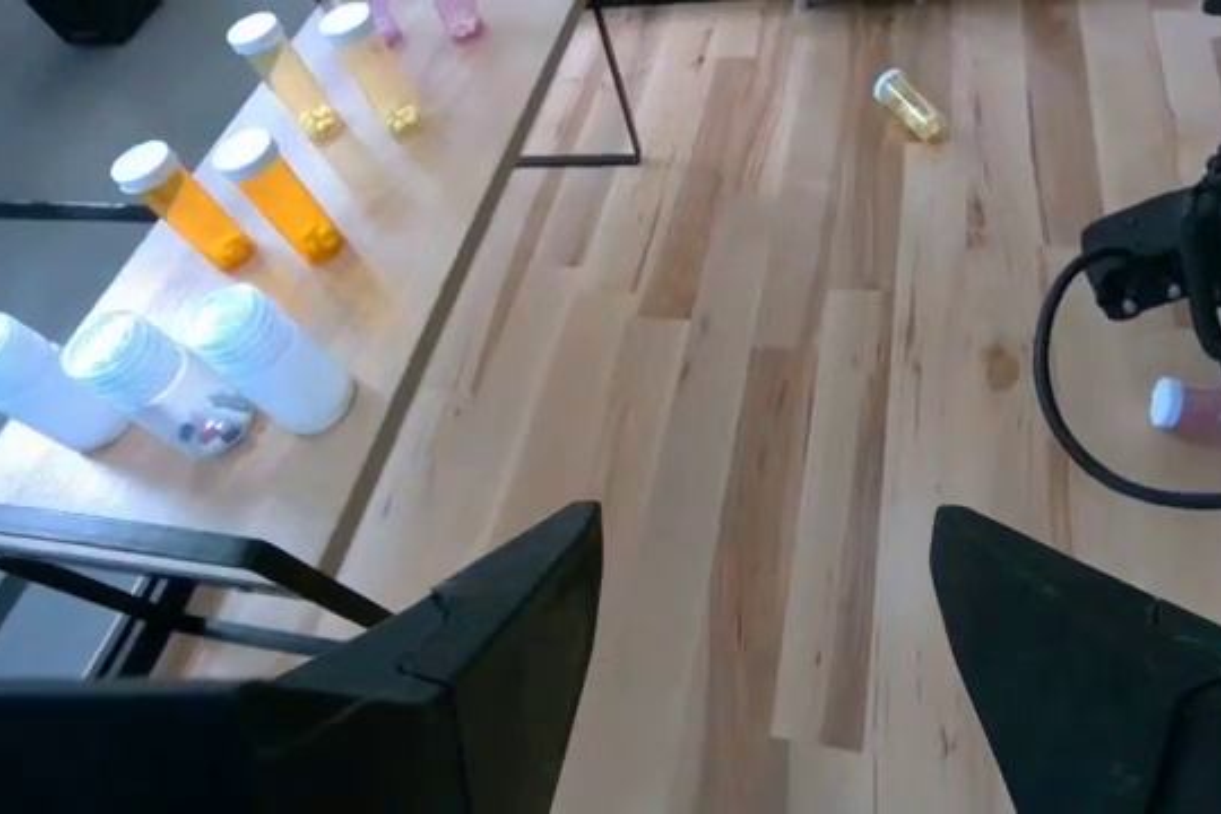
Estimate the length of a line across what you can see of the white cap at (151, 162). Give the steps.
Physical size: about 2.6 cm
Edge pixels: (119, 184), (169, 150)
Size in the image = sqrt((169 - 119)^2 + (184 - 150)^2) = 60 px
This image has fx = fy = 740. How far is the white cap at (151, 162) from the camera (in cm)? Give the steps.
Depth = focal length * physical size / size in the image = 740 * 2.6 / 60 = 32.1 cm
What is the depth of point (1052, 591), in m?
0.077
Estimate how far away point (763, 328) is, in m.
0.482
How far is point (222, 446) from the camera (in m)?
0.305
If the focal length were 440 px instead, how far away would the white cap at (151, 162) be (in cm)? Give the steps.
Depth = focal length * physical size / size in the image = 440 * 2.6 / 60 = 19.1 cm
